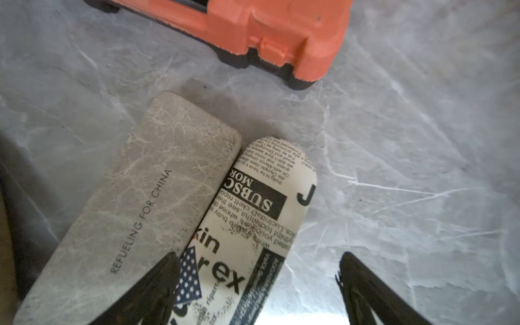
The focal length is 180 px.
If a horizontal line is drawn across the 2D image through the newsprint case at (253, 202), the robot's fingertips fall below it.
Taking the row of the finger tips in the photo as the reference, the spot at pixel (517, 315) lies below it.
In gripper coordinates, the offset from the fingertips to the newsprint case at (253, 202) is 0.00 metres to the left, 0.01 metres up and 0.03 metres forward.
